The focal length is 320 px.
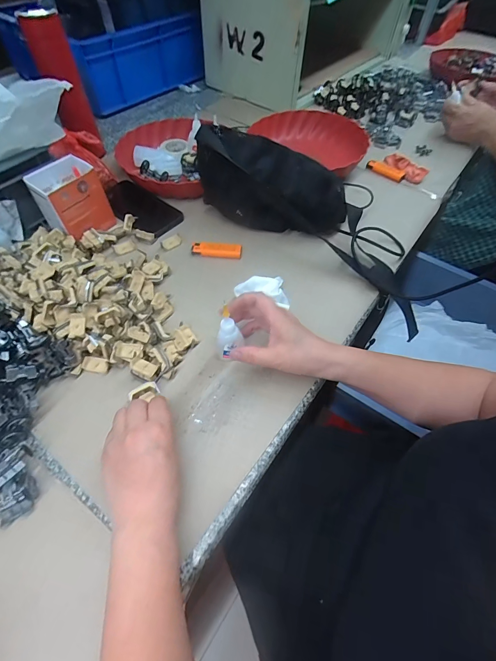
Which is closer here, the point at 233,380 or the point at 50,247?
the point at 233,380

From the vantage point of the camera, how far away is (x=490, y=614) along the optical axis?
0.157 metres

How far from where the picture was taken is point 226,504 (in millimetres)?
319

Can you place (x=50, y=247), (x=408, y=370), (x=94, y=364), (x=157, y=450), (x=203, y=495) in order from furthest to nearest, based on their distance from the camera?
(x=50, y=247) > (x=94, y=364) > (x=408, y=370) > (x=203, y=495) > (x=157, y=450)

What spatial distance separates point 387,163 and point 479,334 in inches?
17.29

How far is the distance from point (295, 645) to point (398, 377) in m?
0.294

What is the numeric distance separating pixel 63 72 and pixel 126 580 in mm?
789

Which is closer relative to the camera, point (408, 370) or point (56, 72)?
point (408, 370)

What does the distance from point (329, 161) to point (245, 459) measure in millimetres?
713

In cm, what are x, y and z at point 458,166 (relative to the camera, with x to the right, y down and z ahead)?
(47.4, -37.0, 71.6)

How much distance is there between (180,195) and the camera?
586 millimetres

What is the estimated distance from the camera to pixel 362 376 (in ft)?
1.171

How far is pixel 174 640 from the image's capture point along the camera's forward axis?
22.0 centimetres

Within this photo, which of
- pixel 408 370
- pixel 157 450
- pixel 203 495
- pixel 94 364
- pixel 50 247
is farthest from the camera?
pixel 50 247

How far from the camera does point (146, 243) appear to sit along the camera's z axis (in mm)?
539

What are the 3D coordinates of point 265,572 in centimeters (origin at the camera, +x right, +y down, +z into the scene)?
(2.0, 28.8, 37.8)

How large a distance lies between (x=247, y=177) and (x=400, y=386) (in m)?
0.361

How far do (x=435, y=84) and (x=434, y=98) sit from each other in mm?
96

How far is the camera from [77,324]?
1.277 feet

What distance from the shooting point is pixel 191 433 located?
351 mm

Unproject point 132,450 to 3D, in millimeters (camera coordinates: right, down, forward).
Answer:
(-101, 105, 279)

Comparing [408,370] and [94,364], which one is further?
[94,364]

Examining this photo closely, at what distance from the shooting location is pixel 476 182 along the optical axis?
29.55 inches
